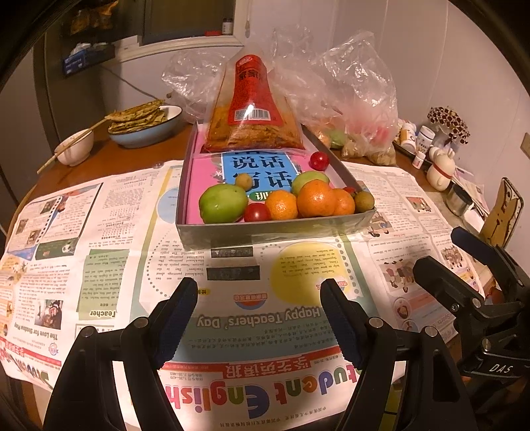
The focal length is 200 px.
(1) How wide does the hand have to open to take the orange near <317, 199>, in inches? Format: JSON
Solution: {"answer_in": 1.5}
(2) In terms of distance to the camera, which is greater: the red tomato near <256, 211> or the red fruit near <319, 160>? Format: JSON
Solution: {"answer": "red fruit"}
